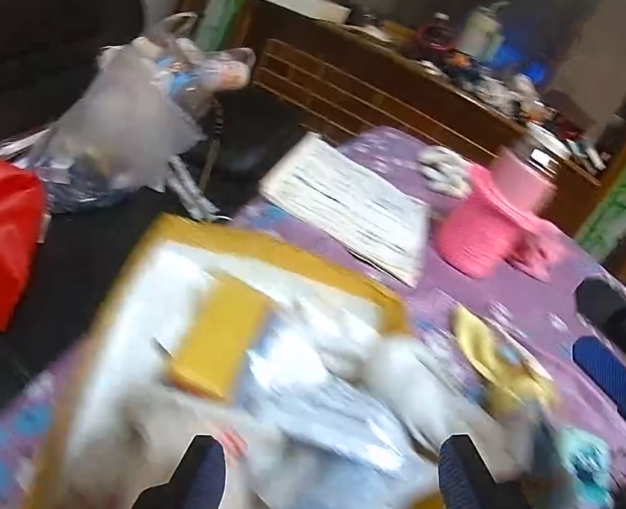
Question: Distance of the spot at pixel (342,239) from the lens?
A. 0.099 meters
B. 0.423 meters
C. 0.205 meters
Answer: B

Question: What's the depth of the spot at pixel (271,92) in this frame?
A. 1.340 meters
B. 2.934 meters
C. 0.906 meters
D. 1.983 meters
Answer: A

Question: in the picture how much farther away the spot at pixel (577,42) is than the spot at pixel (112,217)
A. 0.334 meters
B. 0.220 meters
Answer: A

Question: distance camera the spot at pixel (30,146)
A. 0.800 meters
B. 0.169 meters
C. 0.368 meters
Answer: A

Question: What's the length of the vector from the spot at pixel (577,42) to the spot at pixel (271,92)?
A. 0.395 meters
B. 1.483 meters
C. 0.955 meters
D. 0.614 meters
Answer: C

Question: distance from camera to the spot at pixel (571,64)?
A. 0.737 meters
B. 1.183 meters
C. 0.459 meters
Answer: B

